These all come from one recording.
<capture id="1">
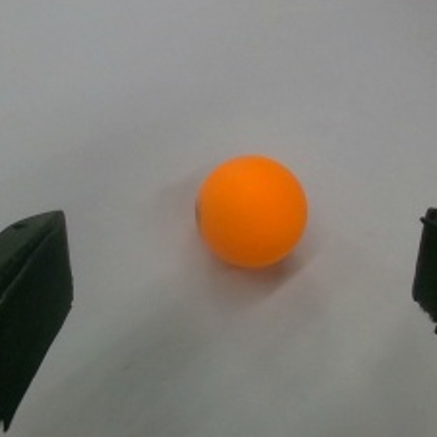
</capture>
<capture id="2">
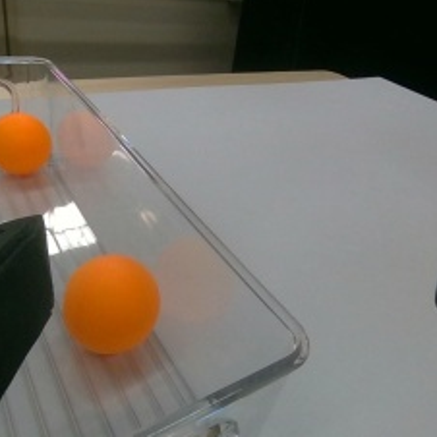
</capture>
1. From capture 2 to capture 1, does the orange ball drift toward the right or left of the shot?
right
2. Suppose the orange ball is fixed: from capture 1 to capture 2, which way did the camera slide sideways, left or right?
right
